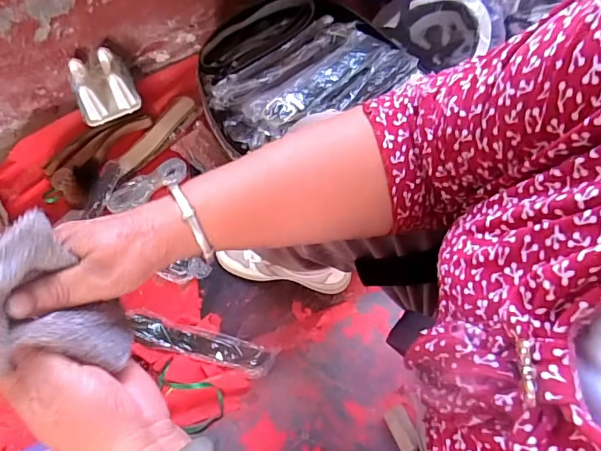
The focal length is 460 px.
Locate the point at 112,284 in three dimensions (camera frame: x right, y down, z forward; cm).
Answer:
(-11.6, 3.6, 27.0)

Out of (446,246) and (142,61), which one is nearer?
(446,246)

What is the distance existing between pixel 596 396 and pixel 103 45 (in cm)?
101.8

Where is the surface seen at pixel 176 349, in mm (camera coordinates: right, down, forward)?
(-217, 215, 776)

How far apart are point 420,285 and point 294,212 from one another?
0.175 m

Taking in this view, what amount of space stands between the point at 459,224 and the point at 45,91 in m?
0.973

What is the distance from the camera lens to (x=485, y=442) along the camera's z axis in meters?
0.259

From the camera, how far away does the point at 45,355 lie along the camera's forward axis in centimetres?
24.4

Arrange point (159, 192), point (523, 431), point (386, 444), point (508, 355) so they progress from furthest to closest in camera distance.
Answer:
1. point (159, 192)
2. point (386, 444)
3. point (508, 355)
4. point (523, 431)

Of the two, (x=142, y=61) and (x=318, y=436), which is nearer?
(x=318, y=436)

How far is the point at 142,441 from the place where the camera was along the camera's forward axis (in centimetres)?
25.0

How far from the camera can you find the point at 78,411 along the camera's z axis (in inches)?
9.27

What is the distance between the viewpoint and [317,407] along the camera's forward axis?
0.774m

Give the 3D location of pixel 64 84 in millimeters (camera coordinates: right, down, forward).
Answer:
(-527, -315, 979)

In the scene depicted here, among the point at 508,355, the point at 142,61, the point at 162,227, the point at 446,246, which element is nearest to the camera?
the point at 508,355

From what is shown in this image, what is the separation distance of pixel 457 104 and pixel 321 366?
1.938 feet

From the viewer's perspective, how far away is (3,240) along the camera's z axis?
0.228 metres

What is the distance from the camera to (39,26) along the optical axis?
2.727 feet

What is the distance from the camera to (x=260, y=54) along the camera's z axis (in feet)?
2.779

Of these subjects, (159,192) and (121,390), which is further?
(159,192)

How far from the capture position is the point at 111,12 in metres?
0.893

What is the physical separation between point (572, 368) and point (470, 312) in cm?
8.1

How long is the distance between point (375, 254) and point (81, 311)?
0.267 m
